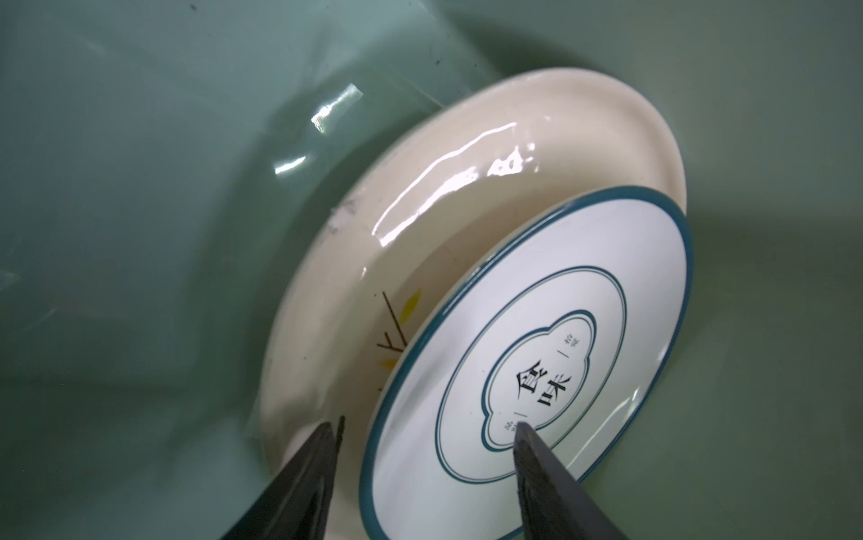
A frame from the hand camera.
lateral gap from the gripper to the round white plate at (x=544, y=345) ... 52mm to the right
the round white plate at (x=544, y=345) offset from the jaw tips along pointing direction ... 41mm
